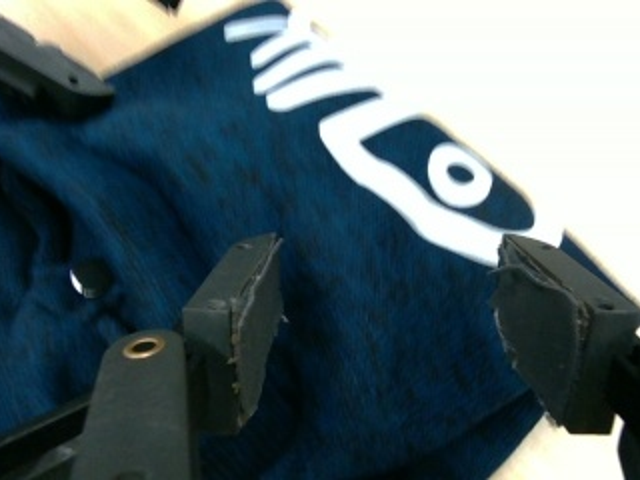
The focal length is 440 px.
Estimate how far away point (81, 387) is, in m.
0.124
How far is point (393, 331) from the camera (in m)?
0.137
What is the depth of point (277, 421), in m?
0.117
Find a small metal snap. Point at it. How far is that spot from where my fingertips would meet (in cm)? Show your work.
Where the fingertips would meet: pixel (385, 265), depth ≈ 11.2 cm
Small metal snap: pixel (87, 277), depth ≈ 13.7 cm
Forward = object depth - fingertip depth = 13.7 - 11.2 = 2.5 cm
Right of the fingertips ≈ -9.2 cm
Down from the fingertips ≈ 0.5 cm
Distance = √(forward² + right² + down²) = √(2.5² + (-9.2)² + 0.5²) = 9.5 cm
